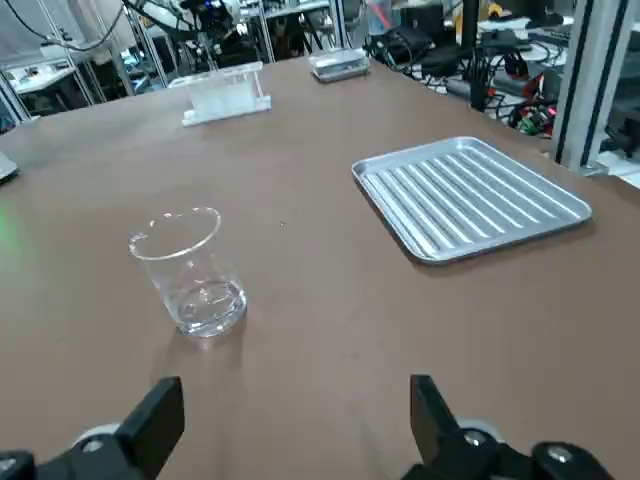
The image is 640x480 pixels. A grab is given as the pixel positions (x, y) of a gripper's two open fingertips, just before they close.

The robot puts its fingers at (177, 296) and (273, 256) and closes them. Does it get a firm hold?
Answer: No

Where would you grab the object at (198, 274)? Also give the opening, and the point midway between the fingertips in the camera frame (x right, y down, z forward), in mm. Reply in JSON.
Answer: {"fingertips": [[147, 296], [240, 253]], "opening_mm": 84, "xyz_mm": [-108, 28, 333]}

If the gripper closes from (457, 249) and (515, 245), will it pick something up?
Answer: No

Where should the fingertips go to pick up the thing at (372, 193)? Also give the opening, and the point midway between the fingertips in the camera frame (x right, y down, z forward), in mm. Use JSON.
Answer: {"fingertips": [[369, 212], [395, 207]], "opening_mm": 33, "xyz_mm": [76, -39, 476]}

